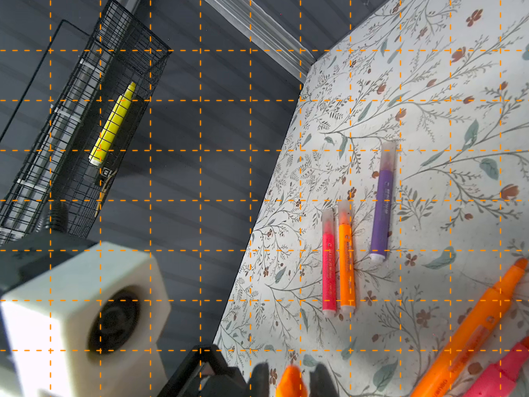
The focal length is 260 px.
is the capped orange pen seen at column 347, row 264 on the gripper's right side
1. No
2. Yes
2
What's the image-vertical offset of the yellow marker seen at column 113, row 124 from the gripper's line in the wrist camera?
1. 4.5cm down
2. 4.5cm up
2
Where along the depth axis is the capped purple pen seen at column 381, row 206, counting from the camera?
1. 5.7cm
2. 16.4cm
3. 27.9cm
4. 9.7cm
3
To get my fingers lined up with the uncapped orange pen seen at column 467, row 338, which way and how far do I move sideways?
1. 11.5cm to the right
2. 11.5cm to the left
1
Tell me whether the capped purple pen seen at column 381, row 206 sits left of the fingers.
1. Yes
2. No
2
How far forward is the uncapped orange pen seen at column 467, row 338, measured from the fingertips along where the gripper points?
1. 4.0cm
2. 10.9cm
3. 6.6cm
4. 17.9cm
3
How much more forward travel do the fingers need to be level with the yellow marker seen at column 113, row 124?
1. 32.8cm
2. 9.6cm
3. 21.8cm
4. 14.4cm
1
